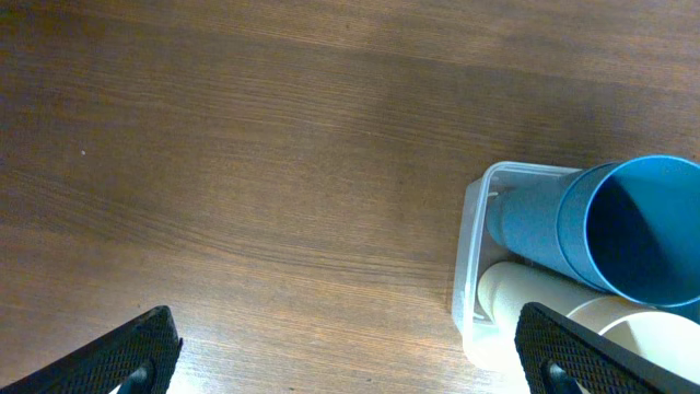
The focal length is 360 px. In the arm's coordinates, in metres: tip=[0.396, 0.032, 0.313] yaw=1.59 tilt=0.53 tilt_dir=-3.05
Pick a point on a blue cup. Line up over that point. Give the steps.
Blue cup: at (604, 223)
Going straight down, the gripper lands at: (361, 247)
Offset right in the picture ≈ 0.197 m
Offset up in the picture ≈ 0.029 m
Picture right, in the arm's axes = (cos(yaw), sin(yaw)) = (cos(1.59), sin(1.59)) = (-0.019, 1.000)
Picture up, in the arm's axes = (-sin(yaw), cos(yaw)) = (-1.000, -0.019)
Move = offset right * picture right + offset up * picture up = 0.197 * (-0.019, 1.000) + 0.029 * (-1.000, -0.019) = (-0.033, 0.196) m
Goal = tip + move = (0.396, 0.032) + (-0.033, 0.196) = (0.363, 0.228) m
Distance to move = sqrt((-0.033)^2 + 0.196^2) = 0.199 m
Already lined up (within 0.02 m)? 0.199 >= 0.02, so no
